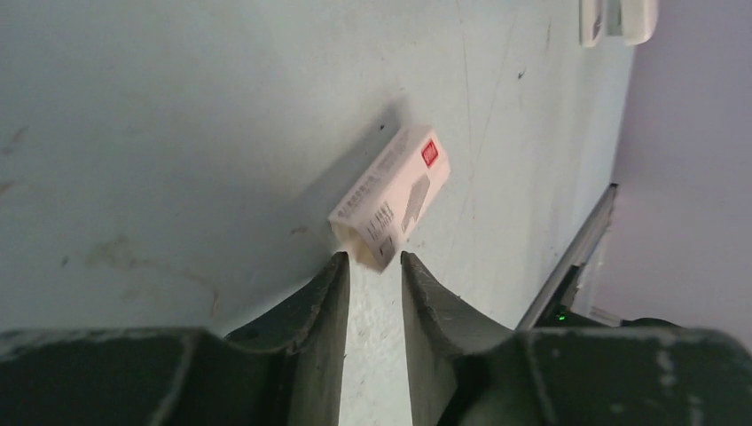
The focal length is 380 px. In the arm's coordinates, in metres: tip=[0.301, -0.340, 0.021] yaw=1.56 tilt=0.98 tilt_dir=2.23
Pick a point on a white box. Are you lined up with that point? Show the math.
White box: pixel (379, 210)
Going straight down, the gripper lands at: (374, 259)
Gap right in the image ≈ -0.002 m
Gap up in the image ≈ 0.022 m
Image right, in the arm's axes = (cos(yaw), sin(yaw)) = (cos(1.56), sin(1.56)) = (0.011, 1.000)
Image up, in the arm's axes = (-sin(yaw), cos(yaw)) = (-1.000, 0.011)
Move = gap right · image right + gap up · image up = -0.002 · (0.011, 1.000) + 0.022 · (-1.000, 0.011) = (-0.022, -0.002) m
Goal = tip + move = (0.301, -0.340) + (-0.022, -0.002) = (0.279, -0.342) m
Distance to move = √((-0.022)² + (-0.002)²) = 0.022 m
Lined up (within 0.02 m)? 0.022 ≥ 0.02, so no
